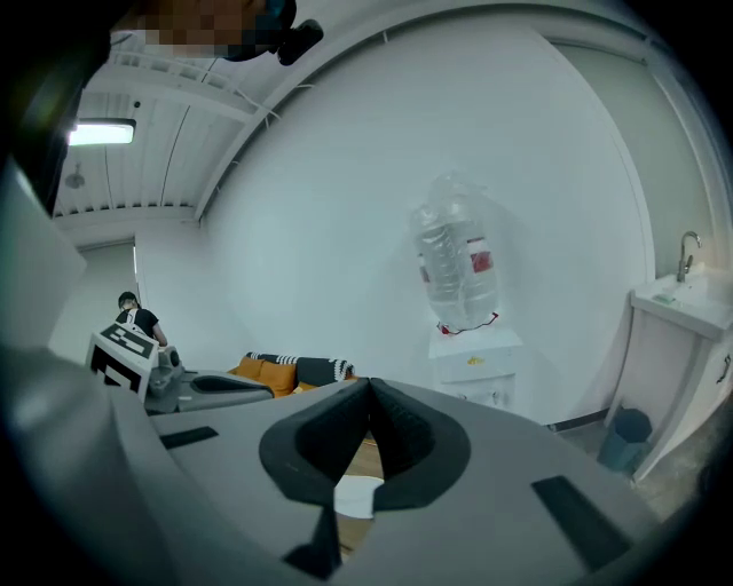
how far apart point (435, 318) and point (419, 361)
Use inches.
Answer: The distance is about 10.1 inches.
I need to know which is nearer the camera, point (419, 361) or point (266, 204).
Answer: Point (419, 361) is closest.
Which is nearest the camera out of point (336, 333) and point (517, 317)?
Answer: Point (517, 317) is closer.
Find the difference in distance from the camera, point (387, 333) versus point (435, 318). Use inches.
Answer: Just about 5.4 inches.
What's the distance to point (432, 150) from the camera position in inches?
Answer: 24.7 inches, roughly.
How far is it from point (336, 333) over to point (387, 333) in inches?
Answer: I get 14.2 inches.
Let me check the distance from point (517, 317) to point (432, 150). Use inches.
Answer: Around 32.9 inches, point to point.
